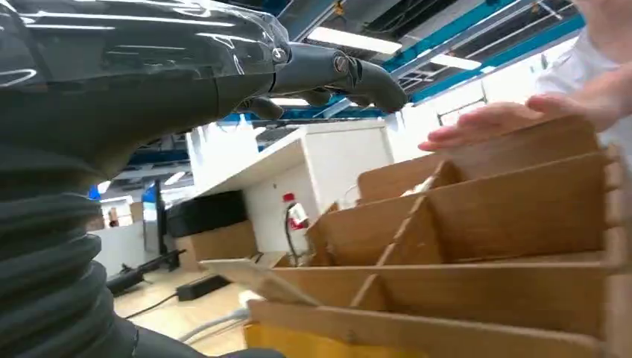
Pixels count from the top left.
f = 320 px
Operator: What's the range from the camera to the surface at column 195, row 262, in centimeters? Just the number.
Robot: 100.3
